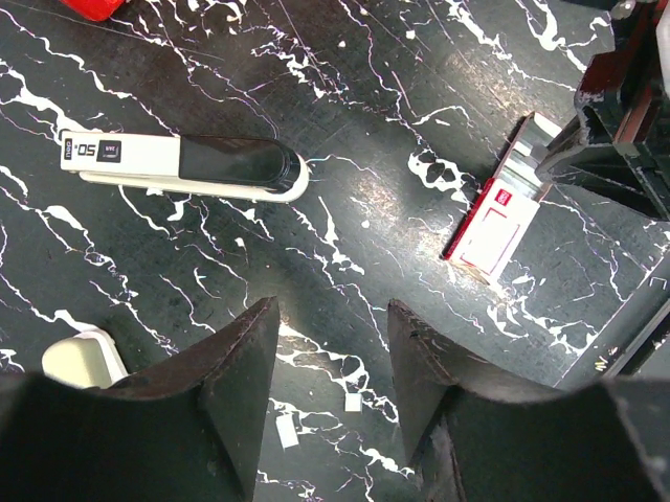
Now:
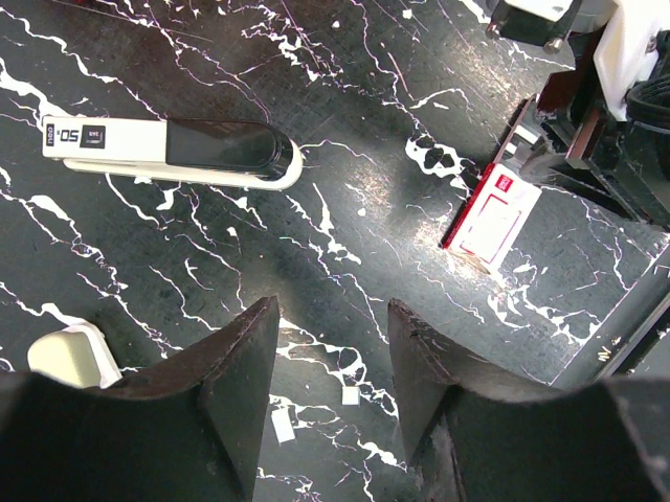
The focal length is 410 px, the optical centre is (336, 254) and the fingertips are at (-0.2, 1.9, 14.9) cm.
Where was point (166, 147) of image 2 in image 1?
[180, 162]
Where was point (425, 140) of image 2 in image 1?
[427, 155]
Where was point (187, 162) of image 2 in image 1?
[199, 176]
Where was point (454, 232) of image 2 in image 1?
[455, 244]
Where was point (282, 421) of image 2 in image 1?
[286, 427]
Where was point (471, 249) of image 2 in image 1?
[471, 261]
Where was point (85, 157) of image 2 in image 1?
[100, 170]
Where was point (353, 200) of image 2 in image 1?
[357, 212]
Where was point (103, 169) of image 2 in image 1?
[116, 182]
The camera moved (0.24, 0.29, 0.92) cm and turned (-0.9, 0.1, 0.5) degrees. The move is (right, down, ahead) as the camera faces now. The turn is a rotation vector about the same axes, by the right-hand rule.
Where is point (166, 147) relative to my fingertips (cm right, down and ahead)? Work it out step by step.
Same point in image 1: (180, 162)
Lens distortion: small, but there's too little parallax to triangulate reliably
Depth by eye ≈ 22.2 cm
Right of the camera = (x - centre x) * depth / focal length = (166 - 336) * 22.2 / 410 = -9.2 cm
Down from the camera = (y - centre y) * depth / focal length = (147 - 254) * 22.2 / 410 = -5.8 cm
From the fingertips = (right, down, depth) - fingertips = (-9.2, -5.8, 22.2) - (-0.2, 1.9, 14.9) = (-9.0, -7.7, 7.3) cm
Between the fingers? no
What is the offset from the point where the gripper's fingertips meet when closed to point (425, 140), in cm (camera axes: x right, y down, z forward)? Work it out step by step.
Same point in image 1: (427, 155)
Lens distortion: small
With the camera's turn undone = (427, 155) rotated by (0.9, -0.1, -0.5) degrees = (426, 147)
Parallax in y = 147 - 140 = 7 px, too small to triangulate
Depth by eye ≈ 28.3 cm
Right of the camera = (x - centre x) * depth / focal length = (425 - 336) * 28.3 / 410 = 6.1 cm
Down from the camera = (y - centre y) * depth / focal length = (140 - 254) * 28.3 / 410 = -7.9 cm
From the fingertips = (right, down, depth) - fingertips = (6.1, -7.9, 28.3) - (-0.2, 1.9, 14.9) = (6.3, -9.8, 13.4) cm
Between the fingers? no
